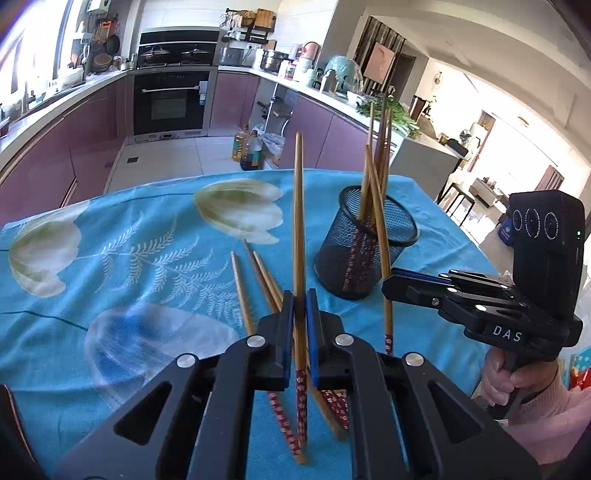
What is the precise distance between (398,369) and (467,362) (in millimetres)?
273

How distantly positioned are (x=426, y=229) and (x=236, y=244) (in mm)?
370

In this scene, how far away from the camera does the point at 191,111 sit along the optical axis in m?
1.850

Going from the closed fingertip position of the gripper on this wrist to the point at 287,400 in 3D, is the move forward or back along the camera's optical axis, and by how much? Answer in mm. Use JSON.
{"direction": "forward", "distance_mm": 24}

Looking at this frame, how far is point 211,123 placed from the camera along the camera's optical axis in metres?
2.064

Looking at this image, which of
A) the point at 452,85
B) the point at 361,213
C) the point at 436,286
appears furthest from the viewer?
the point at 452,85

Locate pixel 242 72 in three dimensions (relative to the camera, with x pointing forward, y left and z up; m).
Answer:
(1.771, 0.549, 1.656)

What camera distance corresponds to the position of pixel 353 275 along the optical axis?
0.760 ft

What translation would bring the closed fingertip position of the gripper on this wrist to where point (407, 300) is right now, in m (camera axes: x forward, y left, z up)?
(0.014, -0.078, -0.009)

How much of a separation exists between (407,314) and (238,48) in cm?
256.2

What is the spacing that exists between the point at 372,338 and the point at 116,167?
213.7 centimetres

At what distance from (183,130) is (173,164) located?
60.2 centimetres

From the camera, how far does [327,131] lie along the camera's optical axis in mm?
1056

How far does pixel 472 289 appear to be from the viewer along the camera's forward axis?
0.486 ft

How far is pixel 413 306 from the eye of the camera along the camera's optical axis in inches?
10.39

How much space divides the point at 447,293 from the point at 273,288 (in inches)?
6.54

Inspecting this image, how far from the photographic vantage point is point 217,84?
69.19 inches

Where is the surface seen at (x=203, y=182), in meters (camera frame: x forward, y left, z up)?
(0.304, 0.137, 0.081)

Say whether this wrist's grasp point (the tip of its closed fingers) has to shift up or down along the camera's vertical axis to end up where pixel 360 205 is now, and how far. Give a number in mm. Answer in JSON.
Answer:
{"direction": "up", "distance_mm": 71}

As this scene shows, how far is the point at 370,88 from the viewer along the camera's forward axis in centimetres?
310.6

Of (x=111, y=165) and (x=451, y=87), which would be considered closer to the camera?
(x=111, y=165)

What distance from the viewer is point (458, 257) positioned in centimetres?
37.9

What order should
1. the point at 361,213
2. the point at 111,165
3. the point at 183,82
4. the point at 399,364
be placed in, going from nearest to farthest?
the point at 399,364 → the point at 361,213 → the point at 111,165 → the point at 183,82

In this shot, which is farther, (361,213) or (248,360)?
(361,213)

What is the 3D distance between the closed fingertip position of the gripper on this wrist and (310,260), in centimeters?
14.9

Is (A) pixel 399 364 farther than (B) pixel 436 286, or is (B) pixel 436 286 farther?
(B) pixel 436 286

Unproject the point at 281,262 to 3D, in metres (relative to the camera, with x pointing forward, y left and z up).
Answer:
(0.264, 0.019, -0.027)
